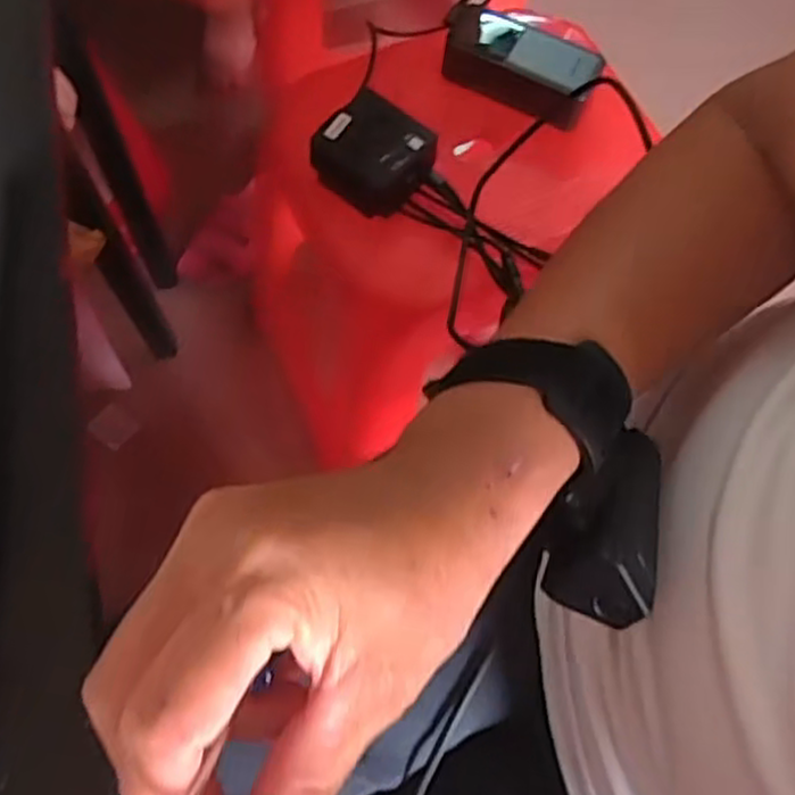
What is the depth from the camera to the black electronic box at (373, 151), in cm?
65.6
